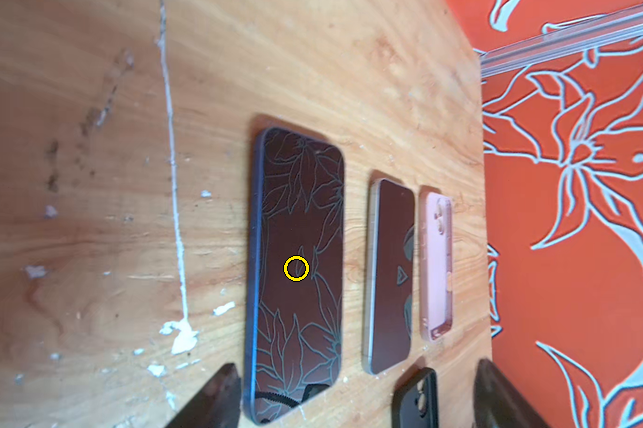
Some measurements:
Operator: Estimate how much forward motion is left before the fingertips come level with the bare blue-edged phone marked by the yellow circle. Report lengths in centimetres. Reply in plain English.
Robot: For the fingertips to be even with the bare blue-edged phone marked by the yellow circle, the arm must advance 8.7 cm.
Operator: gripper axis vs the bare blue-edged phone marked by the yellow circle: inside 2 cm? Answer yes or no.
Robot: no
